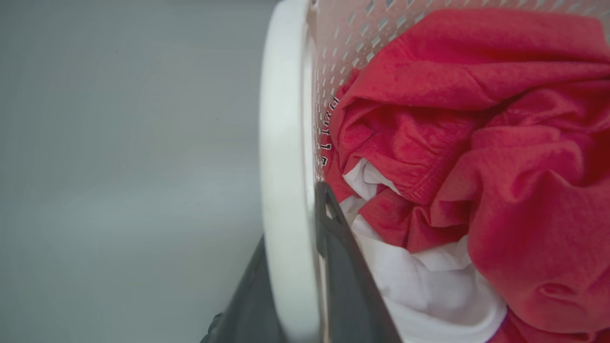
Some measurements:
The real-world distance between the white cloth at column 428, row 277 and the surface at column 66, row 155 is approximately 49 centimetres.
Checking the surface at column 199, row 220 against the white cloth at column 428, row 277, the farther from the camera turns out to be the surface at column 199, row 220.
Ranking the surface at column 392, row 114 and the surface at column 143, row 273 by depth, the farther comes out as the surface at column 143, row 273.
Between the surface at column 448, row 245 and the surface at column 114, row 57, the more distant from the lens is the surface at column 114, row 57.
From the surface at column 448, row 245 to the surface at column 143, row 273 it is 39 centimetres.
The 3D distance between the surface at column 392, row 114 and the surface at column 199, row 220 comes to 30 centimetres.
The surface at column 114, row 57 lies at a distance from the surface at column 161, row 242 of about 29 centimetres.
The z-distance from the camera to the surface at column 161, row 242 is 34 centimetres.
